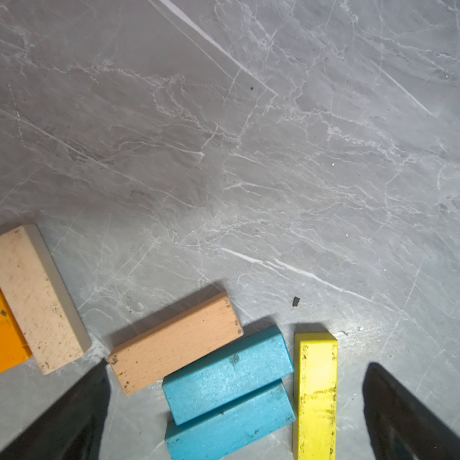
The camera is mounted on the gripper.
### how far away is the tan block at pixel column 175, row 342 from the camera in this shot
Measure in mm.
191 millimetres.

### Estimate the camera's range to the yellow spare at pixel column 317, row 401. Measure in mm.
204 millimetres.

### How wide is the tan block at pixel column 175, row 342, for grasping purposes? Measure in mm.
32 millimetres.

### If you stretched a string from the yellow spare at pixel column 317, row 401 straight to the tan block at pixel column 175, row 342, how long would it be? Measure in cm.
11.1 centimetres.

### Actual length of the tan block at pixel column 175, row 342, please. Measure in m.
0.088 metres.

